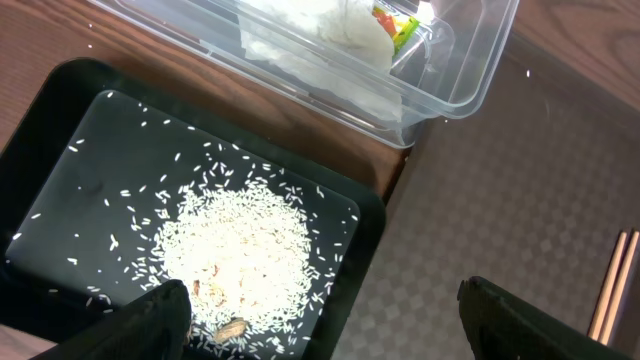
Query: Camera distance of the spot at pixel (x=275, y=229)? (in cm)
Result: 28.5
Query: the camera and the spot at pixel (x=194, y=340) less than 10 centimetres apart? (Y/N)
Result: N
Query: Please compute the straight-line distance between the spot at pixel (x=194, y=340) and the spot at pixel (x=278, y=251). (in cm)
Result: 9.8
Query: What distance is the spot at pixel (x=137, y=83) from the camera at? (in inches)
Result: 9.9
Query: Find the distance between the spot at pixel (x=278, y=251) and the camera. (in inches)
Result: 11.2
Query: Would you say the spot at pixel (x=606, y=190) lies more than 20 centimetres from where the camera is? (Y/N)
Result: Y
